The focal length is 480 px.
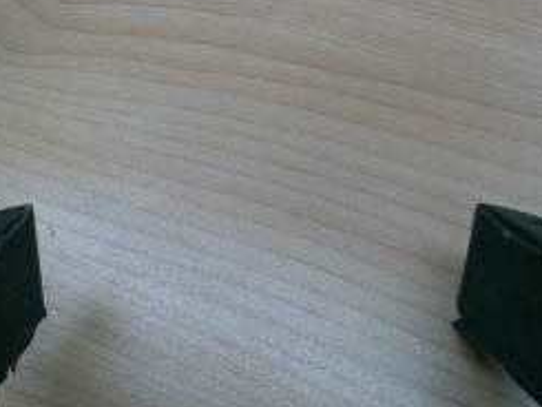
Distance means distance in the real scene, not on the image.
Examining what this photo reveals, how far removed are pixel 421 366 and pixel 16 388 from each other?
0.085m

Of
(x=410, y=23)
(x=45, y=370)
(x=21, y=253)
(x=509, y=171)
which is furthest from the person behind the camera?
(x=410, y=23)

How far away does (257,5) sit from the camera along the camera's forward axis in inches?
5.87

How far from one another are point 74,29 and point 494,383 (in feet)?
0.480

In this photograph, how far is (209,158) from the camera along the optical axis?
12.4 centimetres

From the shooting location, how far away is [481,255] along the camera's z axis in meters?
0.086

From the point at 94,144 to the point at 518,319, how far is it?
103 millimetres

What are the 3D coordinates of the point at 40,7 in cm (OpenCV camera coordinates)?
(-7.7, -6.5, 15.0)

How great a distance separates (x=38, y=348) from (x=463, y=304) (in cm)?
9.1

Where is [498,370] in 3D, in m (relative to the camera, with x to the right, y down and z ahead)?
(0.044, 0.033, 0.102)

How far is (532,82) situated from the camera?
13.4cm

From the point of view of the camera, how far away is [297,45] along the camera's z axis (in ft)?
0.463

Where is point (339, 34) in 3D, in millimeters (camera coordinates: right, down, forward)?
(19, -50, 143)

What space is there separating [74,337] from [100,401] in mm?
15

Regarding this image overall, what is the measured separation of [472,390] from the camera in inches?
3.94

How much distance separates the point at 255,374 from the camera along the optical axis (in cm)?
10.0

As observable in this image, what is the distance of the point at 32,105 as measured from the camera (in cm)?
13.2

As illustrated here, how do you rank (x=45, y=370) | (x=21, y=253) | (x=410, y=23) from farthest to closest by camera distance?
1. (x=410, y=23)
2. (x=45, y=370)
3. (x=21, y=253)

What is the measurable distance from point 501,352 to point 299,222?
0.159 feet

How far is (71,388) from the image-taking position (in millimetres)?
98

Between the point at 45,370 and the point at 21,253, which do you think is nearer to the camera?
the point at 21,253

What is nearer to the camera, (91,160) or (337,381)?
(337,381)

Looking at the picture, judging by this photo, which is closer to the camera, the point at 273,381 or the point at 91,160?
the point at 273,381
